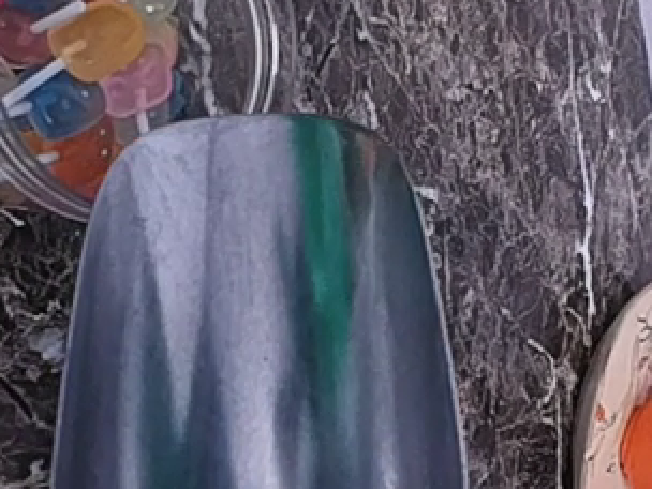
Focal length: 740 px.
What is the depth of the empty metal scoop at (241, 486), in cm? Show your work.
True size ≈ 5.6 cm
Edge pixels: (54, 486), (464, 486)
Size in pixels = 464 - 54 = 410 px
Depth = focal length × true size / size in pixels = 740 × 5.6 / 410 = 10.1 cm
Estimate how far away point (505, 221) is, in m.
0.357
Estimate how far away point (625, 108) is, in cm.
43.2
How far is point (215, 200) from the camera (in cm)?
11.1
